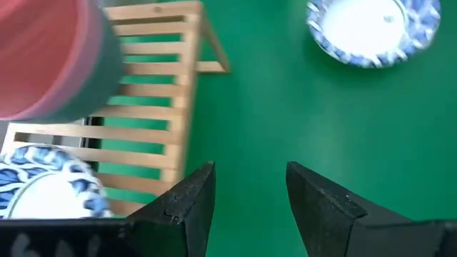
Determine if the end effector, advanced 200 mm along its pointing direction, would still be short of the pink bowl located at (x=76, y=68).
A: No
B: Yes
Answer: A
Would a 50 mm advance of the TCP along its approach vector fall short of the red bowl located at (x=40, y=21)?
A: Yes
B: No
Answer: A
Looking at the image, does the red bowl located at (x=40, y=21) sit to the right of the end effector?
A: No
B: Yes
Answer: A
Please say if the pink bowl located at (x=76, y=68) is on the left or right of the tool.
A: left
B: right
Answer: A
